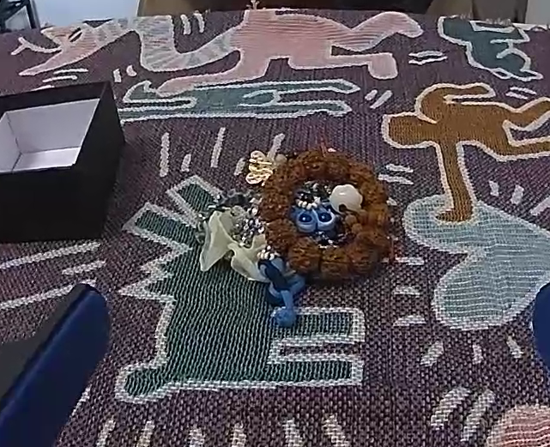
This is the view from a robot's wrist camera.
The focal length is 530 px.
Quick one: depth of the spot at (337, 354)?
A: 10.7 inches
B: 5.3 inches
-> A
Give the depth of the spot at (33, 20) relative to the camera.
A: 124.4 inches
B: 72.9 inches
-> B
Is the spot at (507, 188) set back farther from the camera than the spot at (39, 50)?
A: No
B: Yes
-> A
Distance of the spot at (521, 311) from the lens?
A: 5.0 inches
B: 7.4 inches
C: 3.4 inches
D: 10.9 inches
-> D
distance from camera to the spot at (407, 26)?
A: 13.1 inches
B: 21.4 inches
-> B
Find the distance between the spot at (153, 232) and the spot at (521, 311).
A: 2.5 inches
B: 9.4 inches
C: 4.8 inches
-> B
